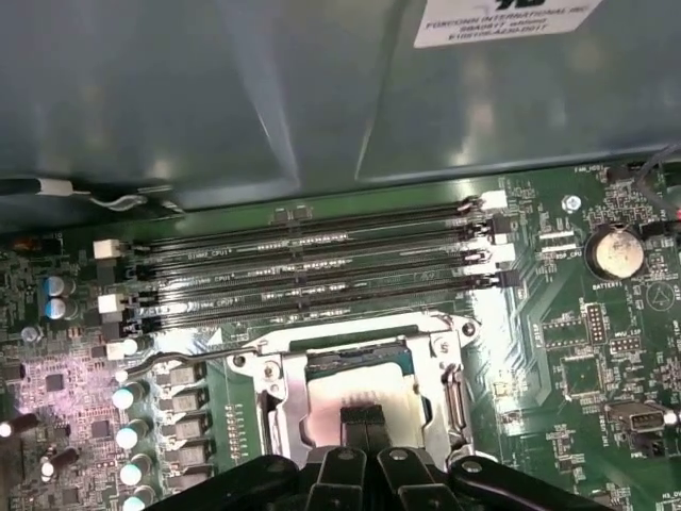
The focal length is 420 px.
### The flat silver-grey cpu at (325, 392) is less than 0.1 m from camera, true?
No.

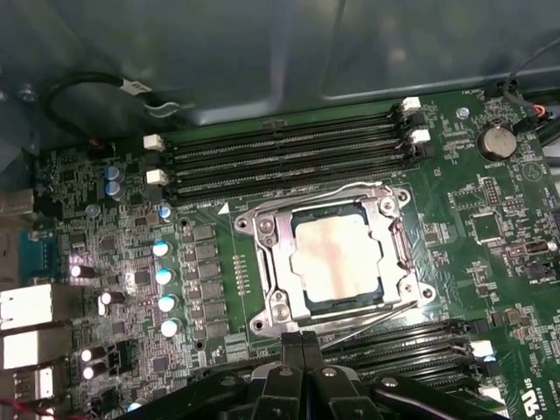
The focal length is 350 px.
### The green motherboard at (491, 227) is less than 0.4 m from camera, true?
Yes.

